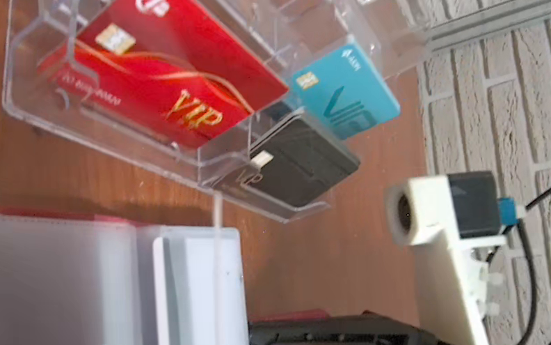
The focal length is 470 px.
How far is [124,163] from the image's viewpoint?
0.592 ft

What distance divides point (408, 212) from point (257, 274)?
0.286 feet

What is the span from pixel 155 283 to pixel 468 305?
15.2 centimetres

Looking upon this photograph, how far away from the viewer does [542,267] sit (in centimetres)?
74.6

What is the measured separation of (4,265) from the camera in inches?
4.73

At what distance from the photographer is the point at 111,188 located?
0.172 m

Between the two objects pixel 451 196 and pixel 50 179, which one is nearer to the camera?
pixel 50 179

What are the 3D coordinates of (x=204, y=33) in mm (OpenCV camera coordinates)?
(-24, -42, 157)

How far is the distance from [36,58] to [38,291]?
6.9 cm

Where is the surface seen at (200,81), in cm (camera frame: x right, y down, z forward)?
(-2.9, -3.1, 17.7)

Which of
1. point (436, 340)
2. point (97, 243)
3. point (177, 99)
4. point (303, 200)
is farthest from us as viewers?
point (303, 200)

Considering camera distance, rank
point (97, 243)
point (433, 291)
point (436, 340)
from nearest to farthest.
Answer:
1. point (97, 243)
2. point (436, 340)
3. point (433, 291)

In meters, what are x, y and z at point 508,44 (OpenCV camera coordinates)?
(0.381, -0.194, 0.854)

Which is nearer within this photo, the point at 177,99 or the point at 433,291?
the point at 177,99

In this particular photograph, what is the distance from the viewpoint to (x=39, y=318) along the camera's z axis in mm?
124

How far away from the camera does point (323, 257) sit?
1.160 ft

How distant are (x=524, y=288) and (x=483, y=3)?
438 mm

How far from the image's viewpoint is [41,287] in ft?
0.416

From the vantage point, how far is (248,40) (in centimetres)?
17.7

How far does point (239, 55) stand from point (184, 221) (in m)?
0.076

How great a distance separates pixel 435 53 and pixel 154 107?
2.676 ft

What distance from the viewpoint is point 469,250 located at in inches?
9.58

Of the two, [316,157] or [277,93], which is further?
[316,157]
